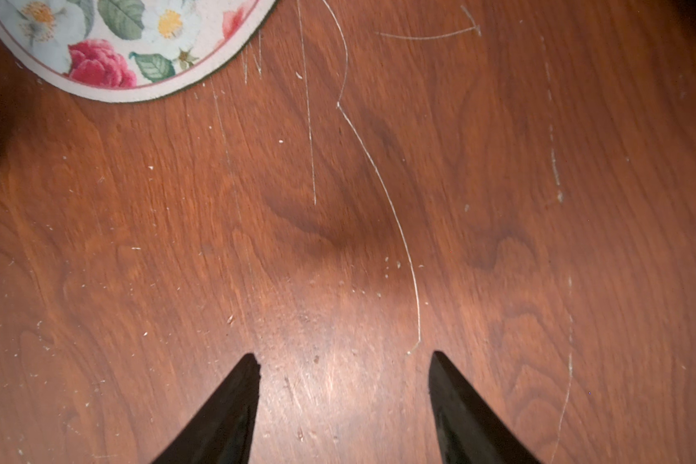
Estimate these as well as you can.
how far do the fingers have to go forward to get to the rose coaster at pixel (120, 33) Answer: about 9.1 cm
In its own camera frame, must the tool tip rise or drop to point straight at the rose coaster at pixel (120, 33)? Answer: up
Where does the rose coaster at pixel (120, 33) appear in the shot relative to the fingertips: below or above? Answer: above
